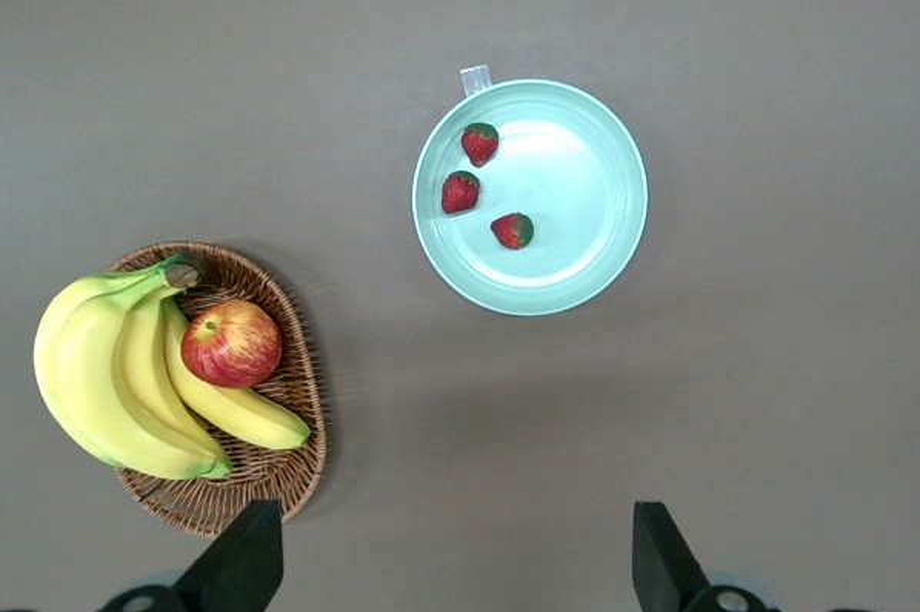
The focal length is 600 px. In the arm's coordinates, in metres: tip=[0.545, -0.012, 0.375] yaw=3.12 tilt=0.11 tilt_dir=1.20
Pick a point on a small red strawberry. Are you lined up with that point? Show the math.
Small red strawberry: at (480, 137)
Going straight down, the gripper lands at: (501, 281)
Error right in the picture ≈ -0.015 m
Error up in the picture ≈ 0.123 m
Picture right, in the arm's axes = (cos(yaw), sin(yaw)) = (cos(3.12), sin(3.12)) = (-1.000, 0.022)
Picture up, in the arm's axes = (-sin(yaw), cos(yaw)) = (-0.022, -1.000)
Move = error right × picture right + error up × picture up = -0.015 × (-1.000, 0.022) + 0.123 × (-0.022, -1.000) = (0.012, -0.123) m
New position = tip + move = (0.545, -0.012) + (0.012, -0.123) = (0.557, -0.135) m
Length of the move = √(0.012² + (-0.123)²) = 0.124 m
Lined up (within 0.02 m)? 0.124 ≥ 0.02, so no
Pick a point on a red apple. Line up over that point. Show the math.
Red apple: at (234, 343)
Going straight down, the gripper lands at: (501, 281)
Error right in the picture ≈ -0.216 m
Error up in the picture ≈ -0.040 m
Picture right, in the arm's axes = (cos(yaw), sin(yaw)) = (cos(3.12), sin(3.12)) = (-1.000, 0.022)
Picture up, in the arm's axes = (-sin(yaw), cos(yaw)) = (-0.022, -1.000)
Move = error right × picture right + error up × picture up = -0.216 × (-1.000, 0.022) + (-0.040) × (-0.022, -1.000) = (0.217, 0.035) m
New position = tip + move = (0.545, -0.012) + (0.217, 0.035) = (0.762, 0.023) m
Length of the move = √(0.217² + 0.035²) = 0.220 m
Lined up already (within 0.02 m)? 0.220 ≥ 0.02, so no
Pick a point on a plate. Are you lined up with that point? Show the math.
Plate: at (565, 166)
Going straight down, the gripper lands at: (501, 281)
Error right in the picture ≈ 0.057 m
Error up in the picture ≈ 0.097 m
Picture right, in the arm's axes = (cos(yaw), sin(yaw)) = (cos(3.12), sin(3.12)) = (-1.000, 0.022)
Picture up, in the arm's axes = (-sin(yaw), cos(yaw)) = (-0.022, -1.000)
Move = error right × picture right + error up × picture up = 0.057 × (-1.000, 0.022) + 0.097 × (-0.022, -1.000) = (-0.059, -0.096) m
New position = tip + move = (0.545, -0.012) + (-0.059, -0.096) = (0.486, -0.108) m
Length of the move = √((-0.059)² + (-0.096)²) = 0.113 m
Lined up (within 0.02 m)? 0.113 ≥ 0.02, so no
